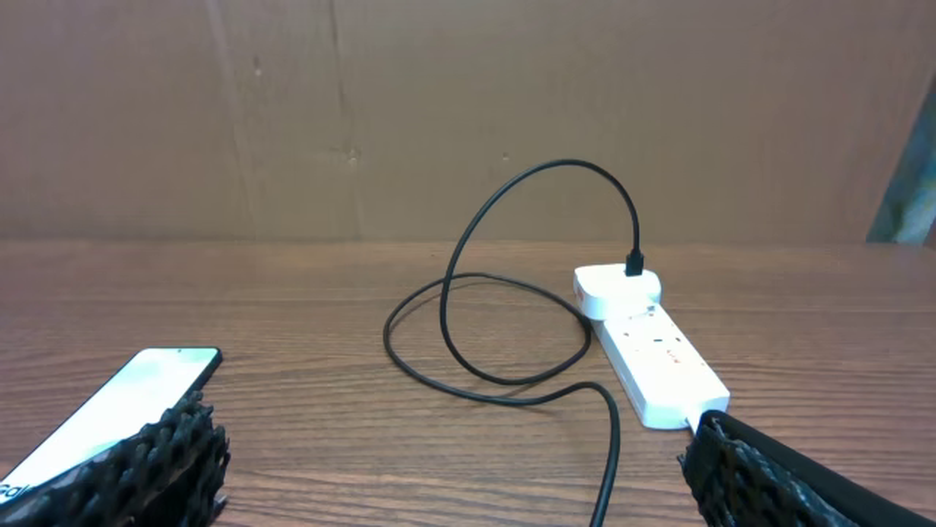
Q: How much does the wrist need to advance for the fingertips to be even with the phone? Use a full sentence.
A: The gripper's remaining advance to be level with the phone is 23.9 cm.
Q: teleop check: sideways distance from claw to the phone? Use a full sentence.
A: The side-to-side move that centers the gripper on the phone is 24.4 cm to the left.
